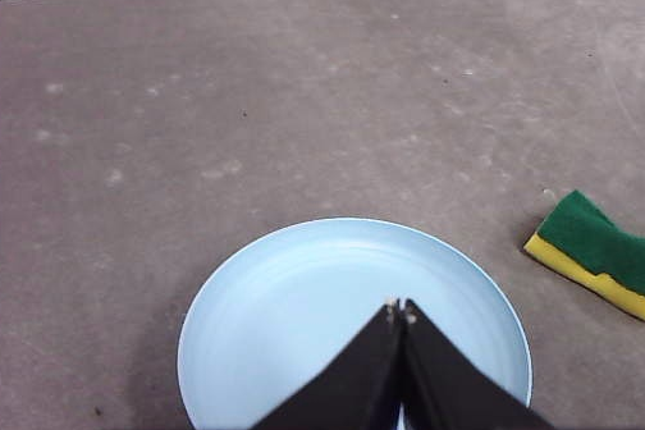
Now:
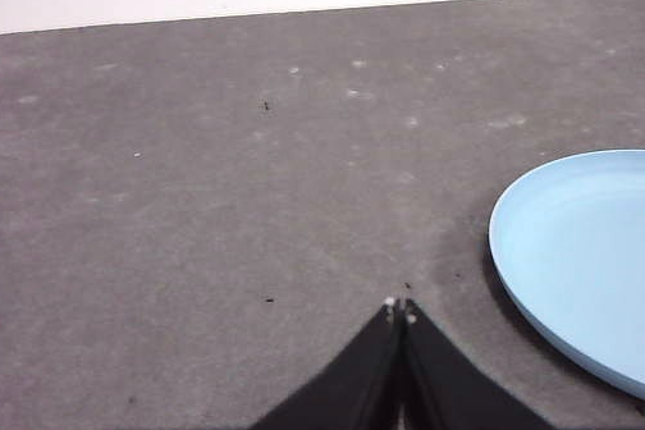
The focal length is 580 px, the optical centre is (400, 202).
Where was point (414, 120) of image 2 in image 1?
[117, 174]
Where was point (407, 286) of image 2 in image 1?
[97, 412]
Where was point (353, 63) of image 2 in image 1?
[48, 87]
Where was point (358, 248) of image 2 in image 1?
[43, 370]
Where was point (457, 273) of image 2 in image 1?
[153, 385]
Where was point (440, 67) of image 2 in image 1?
[153, 91]
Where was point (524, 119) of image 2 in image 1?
[239, 165]
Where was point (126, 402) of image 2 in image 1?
out of view
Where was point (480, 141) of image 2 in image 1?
[191, 199]
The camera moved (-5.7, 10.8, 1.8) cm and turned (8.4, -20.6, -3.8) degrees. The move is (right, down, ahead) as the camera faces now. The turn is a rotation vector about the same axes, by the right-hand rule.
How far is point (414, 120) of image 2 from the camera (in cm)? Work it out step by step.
In image 1: (117, 174)
Lens distortion: small
Corrected for the turn = (117, 174) rotated by (-8.4, 20.6, 3.8) degrees = (344, 248)
Disparity in y = 248 - 120 = 128 px
Pixels from centre = 248 - 202 = 46 px
Depth = (focal length * move down - pixels from centre * move ahead) / disparity = (580 * 10.8 - 46 * 1.8) / 128 = (6264 - 82.8) / 128 = 6181.2 / 128 = 48.3 cm
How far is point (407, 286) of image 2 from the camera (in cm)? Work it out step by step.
In image 1: (97, 412)
Lens distortion: small
Corrected for the turn = (97, 412) rotated by (-8.4, 20.6, 3.8) degrees = (304, 470)
Disparity in y = 470 - 286 = 184 px
Pixels from centre = 470 - 202 = 268 px
Depth = (focal length * move down - pixels from centre * move ahead) / disparity = (580 * 10.8 - 268 * 1.8) / 184 = (6264 - 482.4) / 184 = 5781.6 / 184 = 31.4 cm
